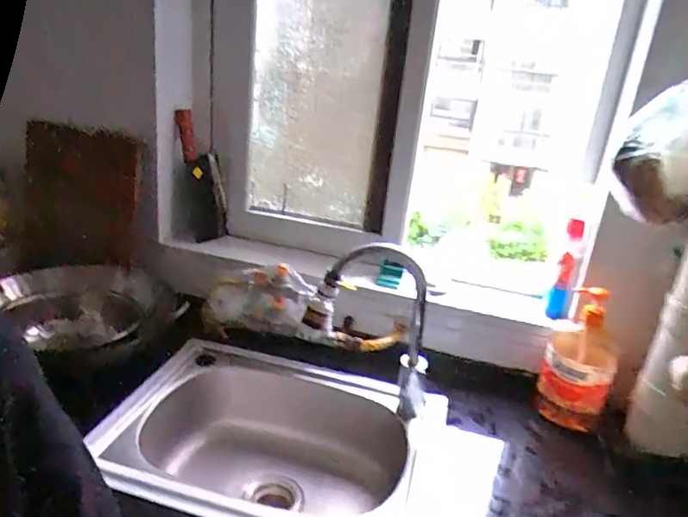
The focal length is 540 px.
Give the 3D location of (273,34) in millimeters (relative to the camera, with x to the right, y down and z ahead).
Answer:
(-144, -455, 1097)

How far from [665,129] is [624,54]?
0.333m

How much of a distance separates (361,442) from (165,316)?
1.529 ft

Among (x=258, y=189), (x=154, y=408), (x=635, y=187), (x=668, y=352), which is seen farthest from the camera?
(x=258, y=189)

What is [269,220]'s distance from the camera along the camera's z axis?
121.3 cm

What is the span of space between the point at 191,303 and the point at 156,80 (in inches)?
17.43

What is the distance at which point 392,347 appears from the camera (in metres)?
1.050

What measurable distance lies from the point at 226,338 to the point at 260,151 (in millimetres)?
398

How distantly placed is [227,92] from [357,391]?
25.56 inches

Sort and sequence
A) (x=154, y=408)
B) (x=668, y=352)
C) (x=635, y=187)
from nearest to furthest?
1. (x=635, y=187)
2. (x=668, y=352)
3. (x=154, y=408)

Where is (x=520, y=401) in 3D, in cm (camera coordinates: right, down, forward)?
(34.3, 27.7, 104.7)

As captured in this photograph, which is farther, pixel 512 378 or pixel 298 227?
pixel 298 227

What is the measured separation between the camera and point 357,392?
3.365 ft

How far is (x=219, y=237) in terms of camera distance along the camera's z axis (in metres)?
1.255

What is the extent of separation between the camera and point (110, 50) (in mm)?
1058

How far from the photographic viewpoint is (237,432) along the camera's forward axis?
1054mm

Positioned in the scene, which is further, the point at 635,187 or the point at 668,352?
the point at 668,352

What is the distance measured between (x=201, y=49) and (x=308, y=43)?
0.227m

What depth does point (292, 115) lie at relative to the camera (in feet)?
3.504

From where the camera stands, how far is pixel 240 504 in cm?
75.7

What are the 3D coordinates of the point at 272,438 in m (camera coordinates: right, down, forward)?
(-0.139, 0.349, 1.048)

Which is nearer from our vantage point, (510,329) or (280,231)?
(510,329)

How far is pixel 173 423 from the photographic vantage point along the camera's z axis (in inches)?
41.19
